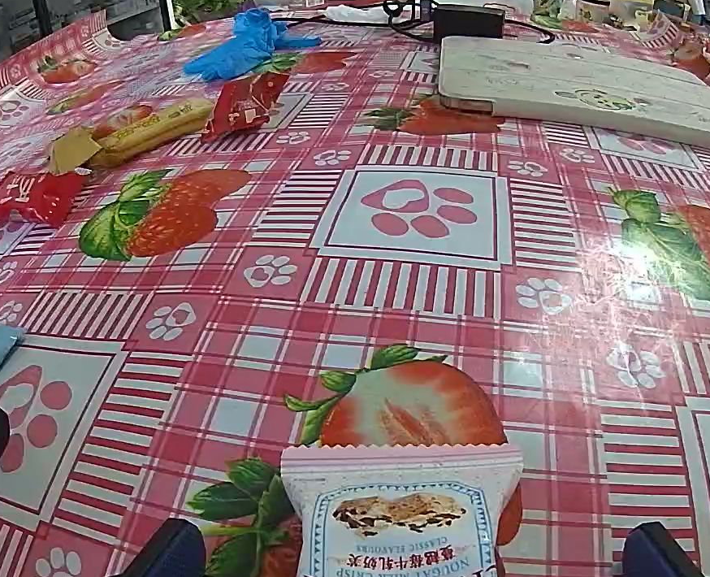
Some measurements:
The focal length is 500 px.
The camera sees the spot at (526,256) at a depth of 7.1 in.
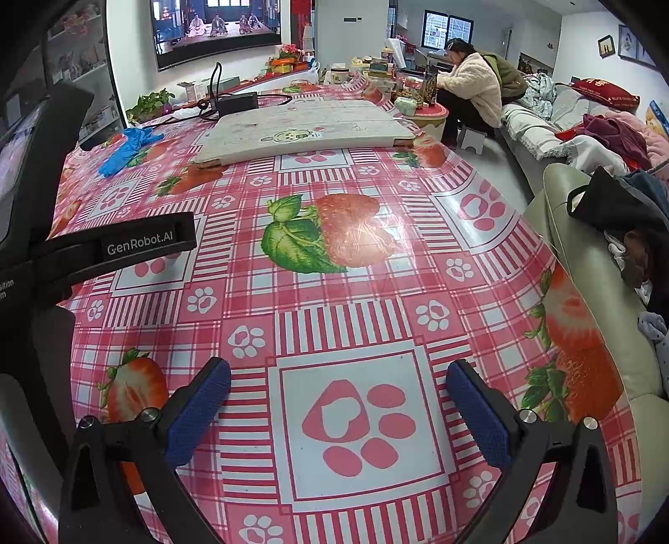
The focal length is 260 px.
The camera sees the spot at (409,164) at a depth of 9.0 in.
